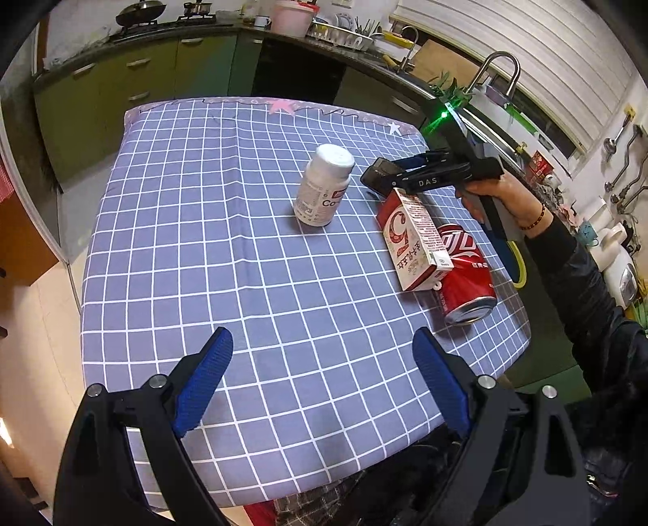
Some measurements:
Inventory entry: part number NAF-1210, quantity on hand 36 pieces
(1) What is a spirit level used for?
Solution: A spirit level is used to check whether a surface is perfectly horizontal or vertical.
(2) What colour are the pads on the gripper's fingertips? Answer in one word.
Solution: Blue
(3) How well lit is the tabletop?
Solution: Evenly and brightly lit
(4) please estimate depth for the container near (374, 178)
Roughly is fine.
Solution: approximately 33 centimetres
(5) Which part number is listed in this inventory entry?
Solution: The listed part number is NAF-1210.
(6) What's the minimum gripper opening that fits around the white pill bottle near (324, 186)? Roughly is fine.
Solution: approximately 4 centimetres
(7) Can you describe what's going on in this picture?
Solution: A table with a checked cloth stands in a kitchen, holding a white bottle, a red and white carton and a red can. A person on the right holds a black handheld device with a green glow over the table. Two black gripper fingers with blue pads reach in from the bottom of the view.
